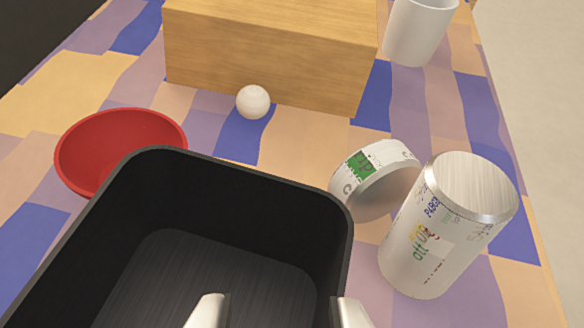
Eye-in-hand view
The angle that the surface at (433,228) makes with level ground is 90°.
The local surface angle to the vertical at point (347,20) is 90°.
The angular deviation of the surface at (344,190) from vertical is 16°.
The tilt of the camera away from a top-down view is 43°.
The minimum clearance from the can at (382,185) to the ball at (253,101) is 0.128m.
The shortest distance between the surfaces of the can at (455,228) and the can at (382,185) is 0.020m.
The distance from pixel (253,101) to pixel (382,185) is 0.178m.
